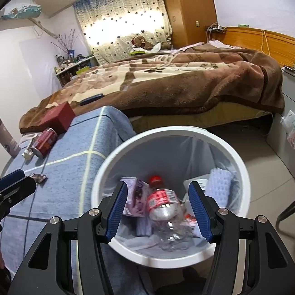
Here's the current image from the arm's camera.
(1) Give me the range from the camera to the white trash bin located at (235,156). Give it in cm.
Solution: 18.5 cm
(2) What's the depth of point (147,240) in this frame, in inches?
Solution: 7.8 in
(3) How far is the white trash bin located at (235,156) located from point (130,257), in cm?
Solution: 20.1 cm
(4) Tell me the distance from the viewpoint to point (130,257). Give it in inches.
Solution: 4.9 in
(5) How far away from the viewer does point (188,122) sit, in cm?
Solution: 61.5 cm
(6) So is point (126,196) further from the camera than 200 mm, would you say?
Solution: No
